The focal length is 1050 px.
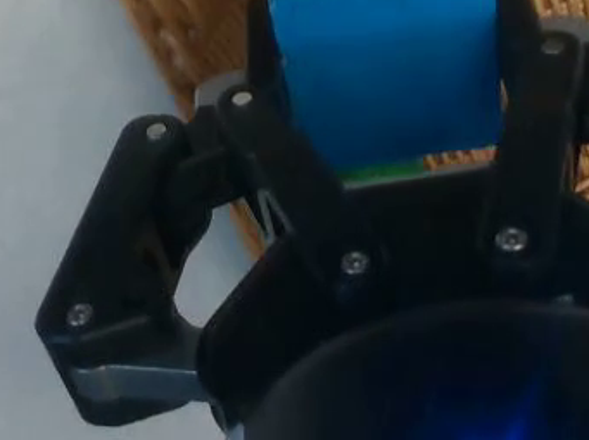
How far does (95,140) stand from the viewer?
16.10 inches

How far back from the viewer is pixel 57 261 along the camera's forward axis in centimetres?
44.3

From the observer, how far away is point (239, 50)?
0.345 m

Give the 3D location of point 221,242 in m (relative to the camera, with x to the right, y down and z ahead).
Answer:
(-0.031, 0.010, 0.443)

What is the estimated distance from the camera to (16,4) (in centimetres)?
37.3

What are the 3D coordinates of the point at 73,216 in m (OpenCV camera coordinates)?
(-0.091, -0.001, 0.430)

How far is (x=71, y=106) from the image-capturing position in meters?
0.400

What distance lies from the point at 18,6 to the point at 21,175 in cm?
7.4

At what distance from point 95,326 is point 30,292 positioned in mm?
314

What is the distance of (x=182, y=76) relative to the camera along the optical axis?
32.7 cm

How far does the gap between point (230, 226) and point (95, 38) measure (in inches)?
3.97

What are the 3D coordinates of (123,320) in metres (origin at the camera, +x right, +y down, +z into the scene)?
(-0.025, 0.014, 0.151)

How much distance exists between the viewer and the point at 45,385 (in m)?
0.484

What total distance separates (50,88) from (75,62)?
1.5 centimetres

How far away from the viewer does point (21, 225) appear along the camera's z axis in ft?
1.412

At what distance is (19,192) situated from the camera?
42.1 centimetres
